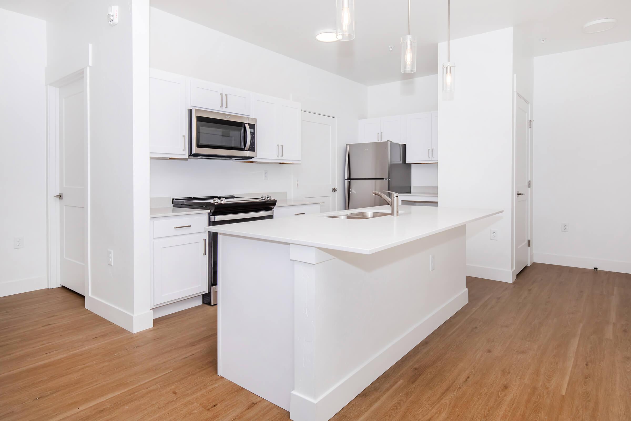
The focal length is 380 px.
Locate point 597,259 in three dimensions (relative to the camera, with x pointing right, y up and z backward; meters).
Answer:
(3.41, -0.60, -4.54)

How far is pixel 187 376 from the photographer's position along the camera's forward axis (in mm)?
2080

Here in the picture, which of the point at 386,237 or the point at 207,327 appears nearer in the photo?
the point at 386,237

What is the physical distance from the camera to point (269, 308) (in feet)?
6.04

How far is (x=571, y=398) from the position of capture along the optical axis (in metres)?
1.87

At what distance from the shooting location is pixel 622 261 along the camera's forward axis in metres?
4.40

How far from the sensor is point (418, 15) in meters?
3.56

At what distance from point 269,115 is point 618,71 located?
403cm

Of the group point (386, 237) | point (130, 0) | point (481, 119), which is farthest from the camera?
point (481, 119)

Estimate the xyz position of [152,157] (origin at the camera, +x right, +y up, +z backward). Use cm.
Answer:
(-144, 47, -331)

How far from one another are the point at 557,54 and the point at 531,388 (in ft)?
14.2

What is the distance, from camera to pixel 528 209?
4.69m

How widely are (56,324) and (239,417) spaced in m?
1.95

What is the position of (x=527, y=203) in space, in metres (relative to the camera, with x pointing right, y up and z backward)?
(2.60, 0.09, -4.62)

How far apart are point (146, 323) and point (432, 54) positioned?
4.27m

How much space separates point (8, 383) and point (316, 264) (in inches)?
72.1

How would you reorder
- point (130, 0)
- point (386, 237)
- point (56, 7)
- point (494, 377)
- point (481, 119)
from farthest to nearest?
1. point (481, 119)
2. point (56, 7)
3. point (130, 0)
4. point (494, 377)
5. point (386, 237)

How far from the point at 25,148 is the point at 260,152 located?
2.23 metres

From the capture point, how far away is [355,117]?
5.96 meters

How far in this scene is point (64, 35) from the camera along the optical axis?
11.1 feet

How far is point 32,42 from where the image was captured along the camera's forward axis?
142 inches

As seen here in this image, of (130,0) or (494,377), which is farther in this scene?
(130,0)

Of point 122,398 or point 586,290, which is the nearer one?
point 122,398
